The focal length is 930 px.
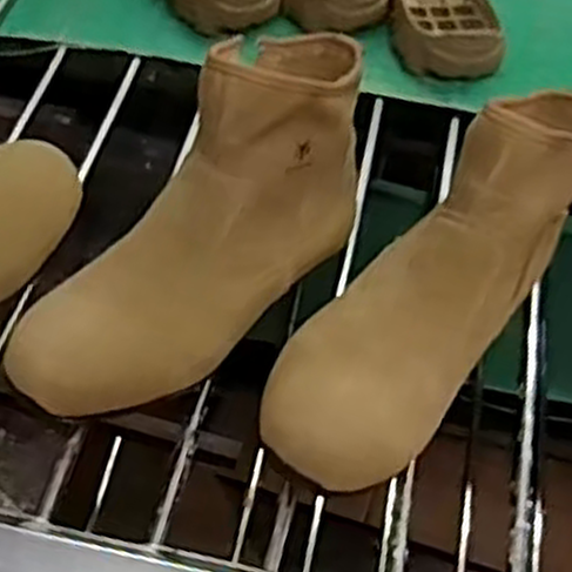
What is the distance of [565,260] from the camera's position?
3.453 ft

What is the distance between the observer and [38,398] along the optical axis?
52.5 centimetres

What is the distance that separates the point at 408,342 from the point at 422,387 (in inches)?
1.09

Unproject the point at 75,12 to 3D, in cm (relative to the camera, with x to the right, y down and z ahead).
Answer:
(-19.2, -24.6, 85.4)

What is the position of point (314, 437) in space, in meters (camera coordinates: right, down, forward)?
(0.016, 0.086, 0.519)

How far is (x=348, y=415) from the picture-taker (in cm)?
52.5

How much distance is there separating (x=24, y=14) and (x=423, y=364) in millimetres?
522

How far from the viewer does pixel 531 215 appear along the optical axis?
0.57 m

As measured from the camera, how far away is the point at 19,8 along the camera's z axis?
85.1cm

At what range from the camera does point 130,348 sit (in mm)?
547

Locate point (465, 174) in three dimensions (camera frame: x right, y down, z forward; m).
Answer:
(0.104, -0.064, 0.564)

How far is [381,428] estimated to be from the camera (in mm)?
528

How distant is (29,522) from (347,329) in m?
0.22

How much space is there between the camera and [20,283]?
2.023 feet

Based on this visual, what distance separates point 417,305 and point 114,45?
0.42m

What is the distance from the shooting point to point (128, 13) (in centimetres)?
85.8

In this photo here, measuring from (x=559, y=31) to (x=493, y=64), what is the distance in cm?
10.1

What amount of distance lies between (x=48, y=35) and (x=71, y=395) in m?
0.42
